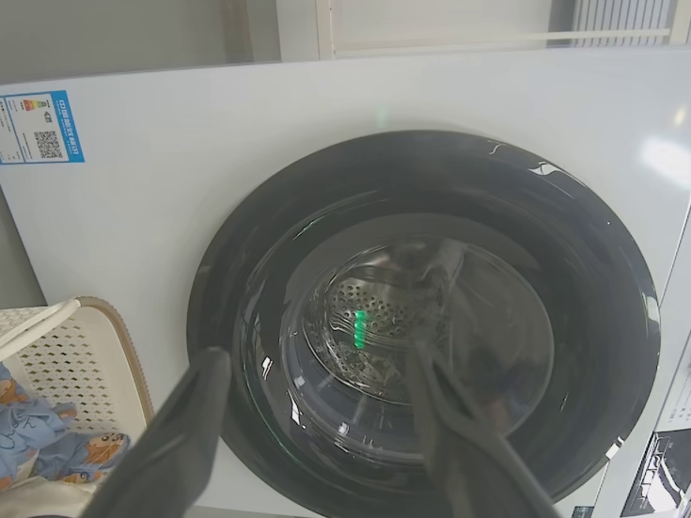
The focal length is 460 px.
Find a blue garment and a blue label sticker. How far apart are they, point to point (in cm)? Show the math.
Blue garment: pixel (15, 423), depth: about 43.6 cm
Blue label sticker: pixel (27, 119), depth: about 44.5 cm
Gap in the image plane: about 29.8 cm
Depth gap = 44.5 - 43.6 = 0.9 cm
Straight-line distance = sqrt(gap in the image plane^2 + depth gap^2) = sqrt(29.8^2 + 0.9^2) = 29.8 cm
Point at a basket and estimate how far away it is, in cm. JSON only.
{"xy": [61, 345], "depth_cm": 53.8}
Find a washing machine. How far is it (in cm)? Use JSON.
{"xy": [538, 209], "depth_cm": 40.0}
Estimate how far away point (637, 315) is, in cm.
42.0
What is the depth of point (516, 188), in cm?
39.1
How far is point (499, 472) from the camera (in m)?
0.072
